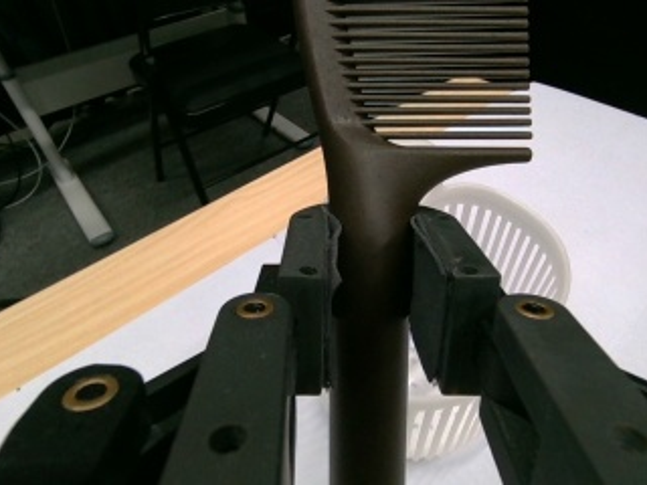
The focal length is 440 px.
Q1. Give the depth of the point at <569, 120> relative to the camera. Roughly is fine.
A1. 46 centimeters

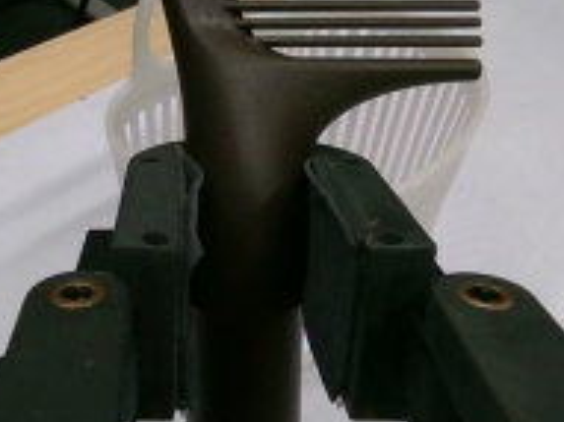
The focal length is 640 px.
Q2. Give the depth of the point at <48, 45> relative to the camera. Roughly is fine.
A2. 43 centimeters

